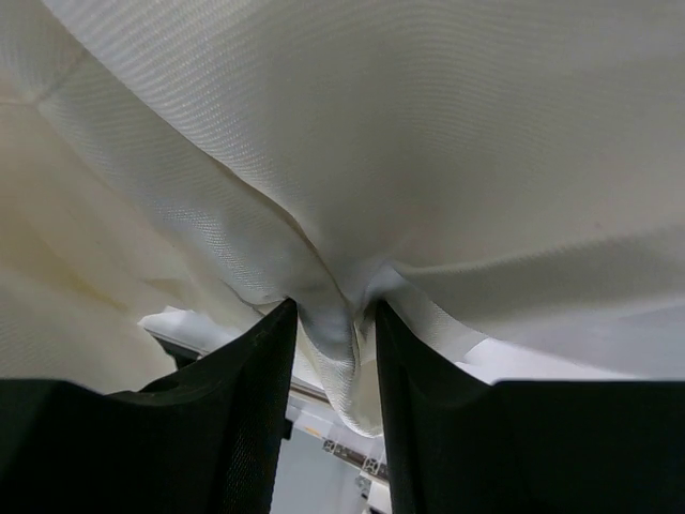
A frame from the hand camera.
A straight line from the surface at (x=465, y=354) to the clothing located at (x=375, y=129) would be 102 mm long.
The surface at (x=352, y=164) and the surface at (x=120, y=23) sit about 57 mm from each other.
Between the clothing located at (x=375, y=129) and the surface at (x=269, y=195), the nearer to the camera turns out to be the clothing located at (x=375, y=129).
